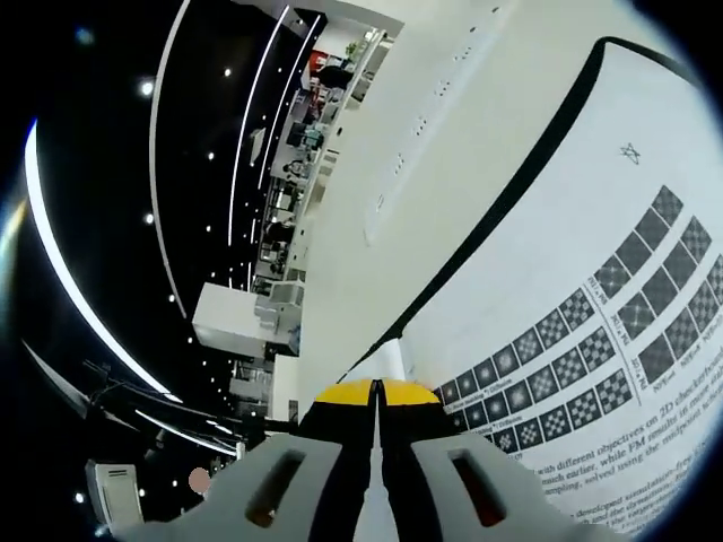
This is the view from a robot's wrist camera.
[INFO] camera-to-pixel column 414, row 402 distance (m): 0.08
[INFO] camera range to pixel column 371, row 129 (m): 0.36
[INFO] sensor-to-pixel column 216, row 326 distance (m): 3.58
[INFO] pixel column 346, row 402 camera distance (m): 0.08
[INFO] est. distance pixel column 282, row 229 to pixel column 264, row 322 (m): 1.85
[INFO] depth at pixel column 282, row 229 (m): 4.44
[INFO] viewer distance to pixel column 264, row 322 (m): 3.74
